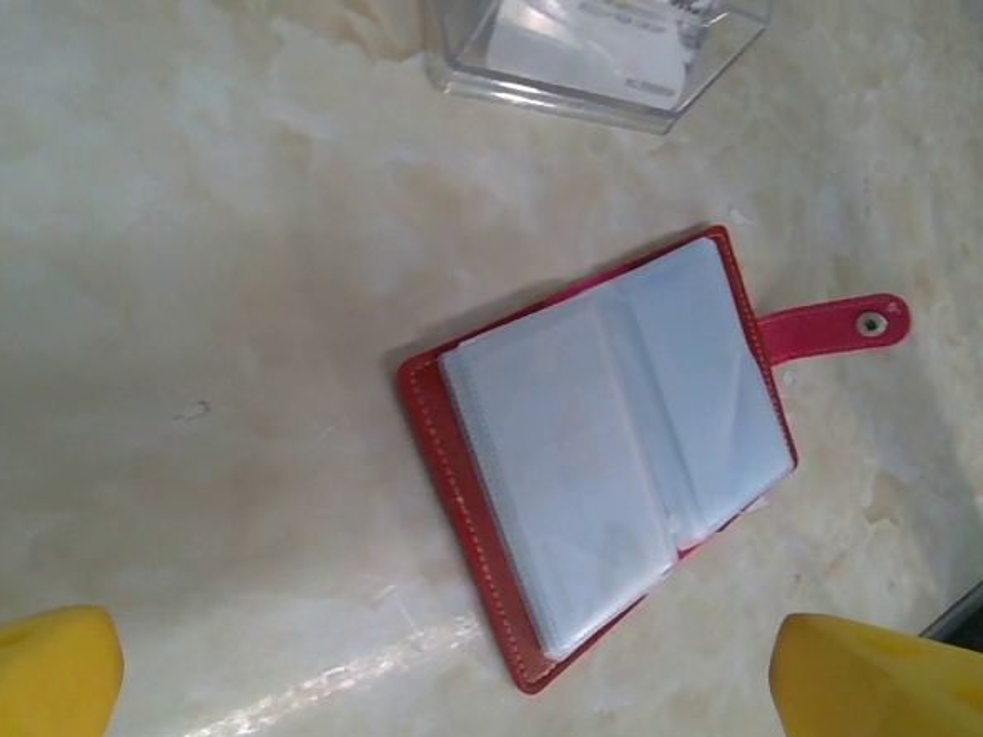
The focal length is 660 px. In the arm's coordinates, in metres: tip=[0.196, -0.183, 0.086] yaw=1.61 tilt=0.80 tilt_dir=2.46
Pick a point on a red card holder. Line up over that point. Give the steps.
Red card holder: at (862, 323)
Spot straight below the gripper: (268, 578)
Offset right in the picture ≈ 0.212 m
Offset up in the picture ≈ 0.083 m
Picture right, in the arm's axes = (cos(yaw), sin(yaw)) = (cos(1.61), sin(1.61)) = (-0.039, 0.999)
Picture up, in the arm's axes = (-sin(yaw), cos(yaw)) = (-0.999, -0.039)
Move = offset right * picture right + offset up * picture up = 0.212 * (-0.039, 0.999) + 0.083 * (-0.999, -0.039) = (-0.091, 0.209) m
Goal = tip + move = (0.196, -0.183) + (-0.091, 0.209) = (0.105, 0.026) m
Distance to move = sqrt((-0.091)^2 + 0.209^2) = 0.228 m
Lined up before the move (within 0.02 m)? 0.228 >= 0.02, so no
